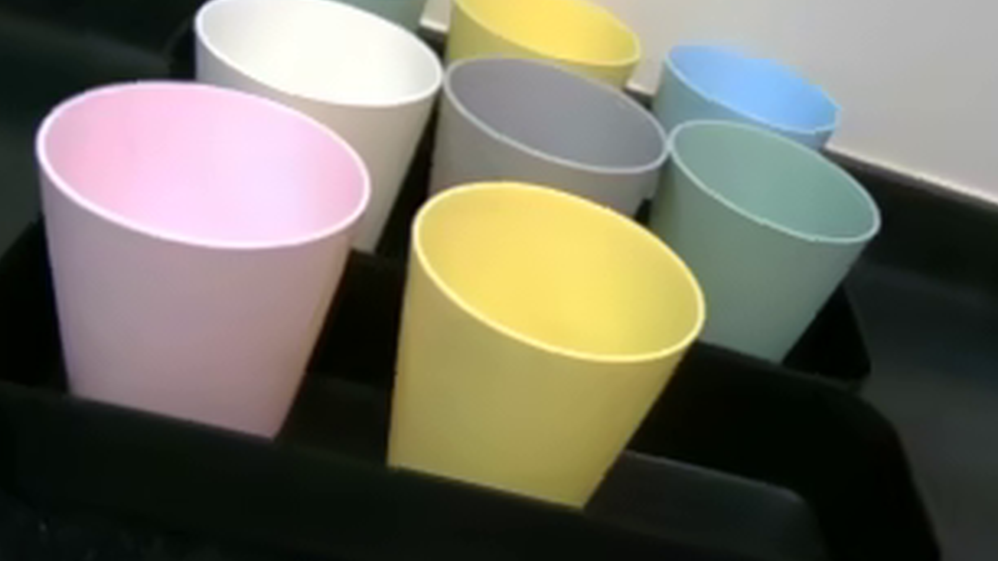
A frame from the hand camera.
Operator: The yellow cup at pixel (552, 295) remains still. In the picture, must the pink cup at pixel (203, 190) travel down or up to get to it?
Robot: down
Operator: The yellow cup at pixel (552, 295) is where the pink cup at pixel (203, 190) has to end up. Which way does it move, left or right?
Robot: right
Operator: Is the pink cup at pixel (203, 190) over 0.1 meters across? Answer yes or no.
Robot: no
